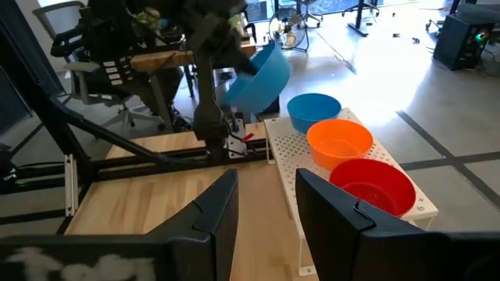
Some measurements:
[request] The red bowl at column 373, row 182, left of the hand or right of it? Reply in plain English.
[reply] My answer: right.
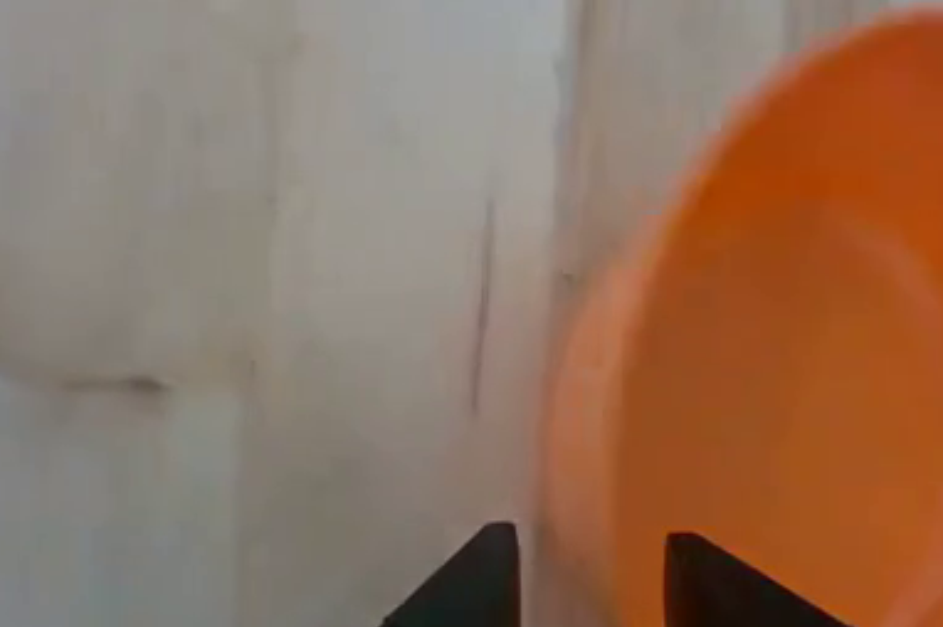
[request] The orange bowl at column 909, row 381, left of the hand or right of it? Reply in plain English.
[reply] My answer: right.
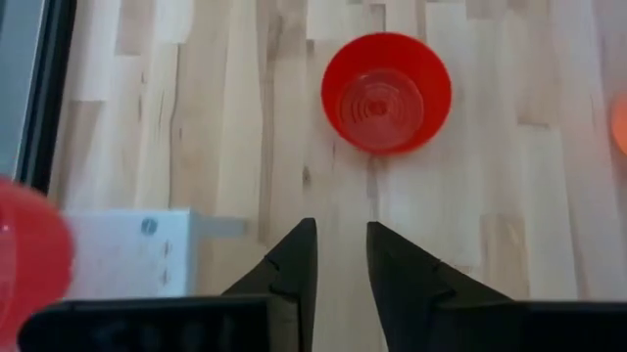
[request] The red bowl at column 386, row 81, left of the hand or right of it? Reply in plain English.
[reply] My answer: right.
